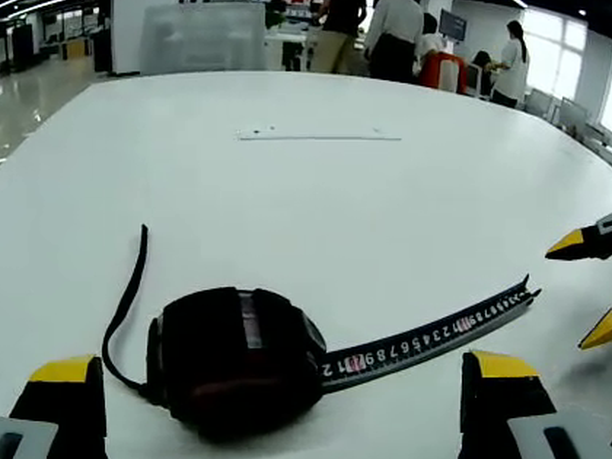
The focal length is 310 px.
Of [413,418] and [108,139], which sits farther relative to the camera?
[108,139]

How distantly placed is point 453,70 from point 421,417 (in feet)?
11.02

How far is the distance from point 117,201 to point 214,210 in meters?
0.12

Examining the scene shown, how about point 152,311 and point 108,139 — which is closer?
point 152,311

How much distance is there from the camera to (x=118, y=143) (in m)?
0.41

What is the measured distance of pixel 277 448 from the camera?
0.14 meters

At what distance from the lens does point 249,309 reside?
0.12 meters

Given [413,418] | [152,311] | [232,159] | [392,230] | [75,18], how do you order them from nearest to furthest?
1. [413,418]
2. [152,311]
3. [392,230]
4. [232,159]
5. [75,18]

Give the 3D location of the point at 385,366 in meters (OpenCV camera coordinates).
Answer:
(0.052, 0.091, 0.185)

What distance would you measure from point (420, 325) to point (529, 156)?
24.61 inches

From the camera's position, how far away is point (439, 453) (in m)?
0.14

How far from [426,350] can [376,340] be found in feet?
0.13

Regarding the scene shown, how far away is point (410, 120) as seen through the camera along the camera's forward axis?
2.046 feet

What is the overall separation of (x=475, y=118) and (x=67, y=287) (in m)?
0.96

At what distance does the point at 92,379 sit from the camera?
2.81 inches

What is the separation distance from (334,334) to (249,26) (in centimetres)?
110.6

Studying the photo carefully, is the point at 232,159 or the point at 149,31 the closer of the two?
the point at 232,159

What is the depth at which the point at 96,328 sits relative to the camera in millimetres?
182

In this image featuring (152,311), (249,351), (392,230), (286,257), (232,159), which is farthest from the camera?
(232,159)

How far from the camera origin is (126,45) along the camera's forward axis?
379.1 centimetres

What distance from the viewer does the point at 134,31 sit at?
3707mm

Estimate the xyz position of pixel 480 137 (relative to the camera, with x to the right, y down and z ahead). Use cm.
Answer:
(40.9, -20.7, 61.5)

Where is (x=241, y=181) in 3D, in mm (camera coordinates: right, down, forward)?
(-76, -56, 352)
